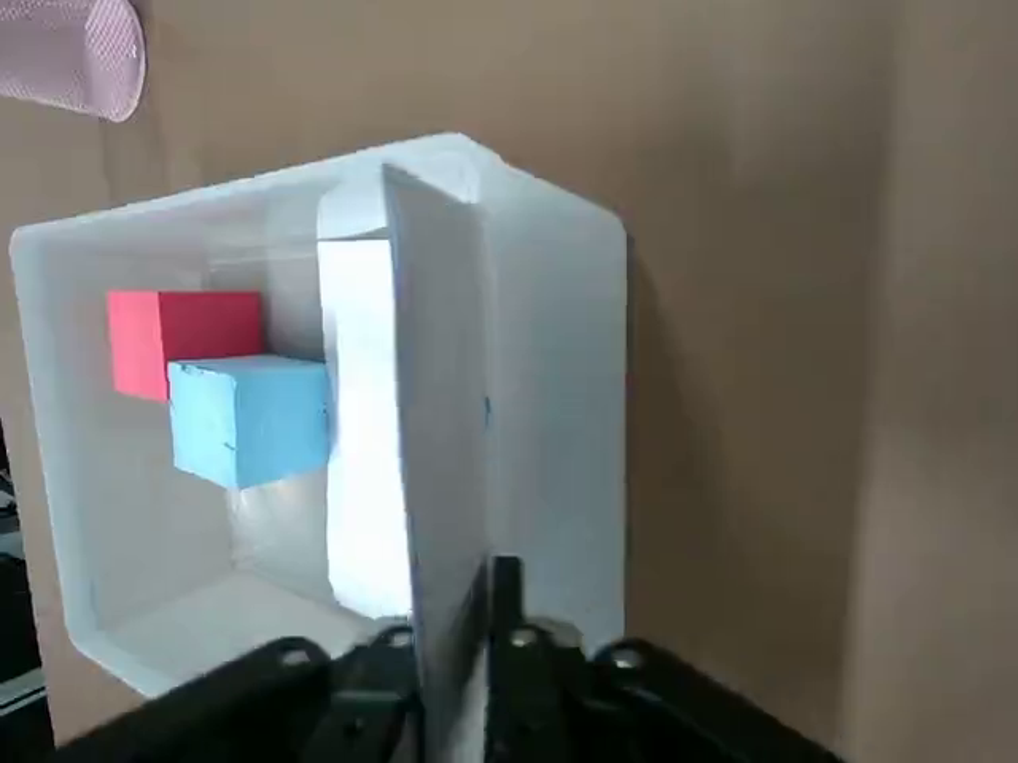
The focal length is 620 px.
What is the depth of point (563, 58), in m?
0.25
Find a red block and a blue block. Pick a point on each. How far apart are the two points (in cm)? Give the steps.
Red block: at (177, 333), depth ≈ 33.8 cm
Blue block: at (248, 417), depth ≈ 31.1 cm
Gap across the image ≈ 6.9 cm
Depth gap = 33.8 - 31.1 = 2.7 cm
Straight-line distance = sqrt(gap across the image^2 + depth gap^2) = sqrt(6.9^2 + 2.7^2) = 7.4 cm
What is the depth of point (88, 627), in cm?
36.8
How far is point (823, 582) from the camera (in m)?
0.22
